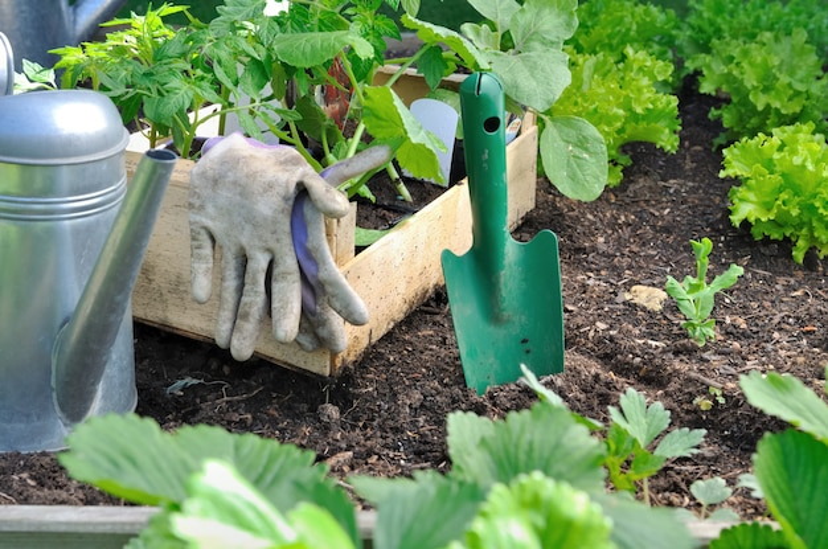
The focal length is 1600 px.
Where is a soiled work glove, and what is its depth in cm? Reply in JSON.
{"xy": [266, 244], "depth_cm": 133.7}
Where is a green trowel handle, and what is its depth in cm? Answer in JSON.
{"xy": [487, 166], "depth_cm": 140.1}
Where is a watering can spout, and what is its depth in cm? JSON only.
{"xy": [107, 293], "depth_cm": 121.5}
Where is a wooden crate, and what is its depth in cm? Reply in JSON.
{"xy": [365, 273], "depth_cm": 146.7}
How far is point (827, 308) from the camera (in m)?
1.64
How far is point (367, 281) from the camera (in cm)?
147.3
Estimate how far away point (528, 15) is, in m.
1.57
